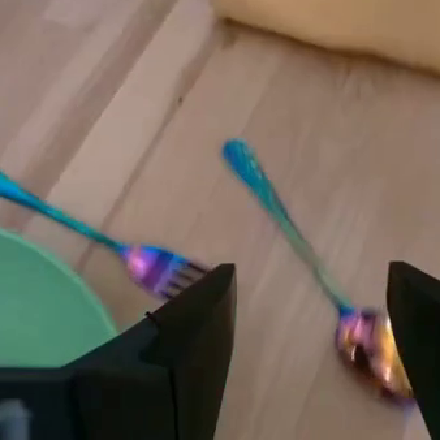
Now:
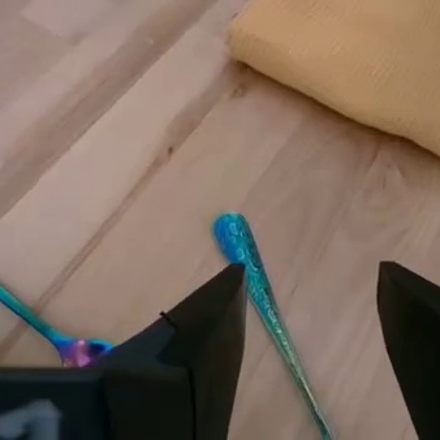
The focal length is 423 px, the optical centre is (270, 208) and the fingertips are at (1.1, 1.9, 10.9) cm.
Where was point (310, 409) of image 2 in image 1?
[315, 271]
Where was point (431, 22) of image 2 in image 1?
out of view
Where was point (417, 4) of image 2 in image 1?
out of view
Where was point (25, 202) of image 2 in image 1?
[78, 157]
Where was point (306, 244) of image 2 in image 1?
[299, 152]
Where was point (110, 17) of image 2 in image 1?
[113, 4]
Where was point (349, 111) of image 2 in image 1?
[320, 41]
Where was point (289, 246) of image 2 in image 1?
[285, 156]
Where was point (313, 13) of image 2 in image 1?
out of view
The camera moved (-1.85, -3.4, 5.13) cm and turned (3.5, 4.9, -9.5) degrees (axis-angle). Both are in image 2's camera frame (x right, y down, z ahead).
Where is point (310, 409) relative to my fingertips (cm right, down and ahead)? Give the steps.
Match in image 1: (315, 271)
Lens distortion: small
Corrected for the turn = (315, 271) rotated by (-3.5, -4.9, 9.5) degrees = (266, 301)
Shift in y = 301 - 409 = -108 px
Pixels from centre = 301 - 208 = 93 px
Depth = (focal length * move down - pixels from centre * move ahead) / shift = (423 * (-3.4) - 93 * 5.13) / (-108) = (-1438.2 - 477.09) / (-108) = -1915.29 / (-108) = 17.7 cm
Right of the camera = (x - centre x) * depth / focal length = (310 - 270) * 17.7 / 423 = 1.7 cm
Down from the camera = (y - centre y) * depth / focal length = (409 - 208) * 17.7 / 423 = 8.4 cm
From the fingertips = (right, down, depth) - fingertips = (1.7, 8.4, 17.7) - (1.1, 1.9, 10.9) = (0.6, 6.5, 6.8) cm
Between the fingers? no
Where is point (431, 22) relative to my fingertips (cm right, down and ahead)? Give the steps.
Match in image 1: out of view, so can't triangulate
Estimated depth: about 24.9 cm
Right of the camera = (x - centre x) * depth / focal length = (431 - 270) * 24.9 / 423 = 9.5 cm
Down from the camera = (y - centre y) * depth / focal length = (22 - 208) * 24.9 / 423 = -10.9 cm
From the fingertips = (right, down, depth) - fingertips = (9.5, -10.9, 24.9) - (1.1, 1.9, 10.9) = (8.4, -12.8, 14.0) cm
Between the fingers? no
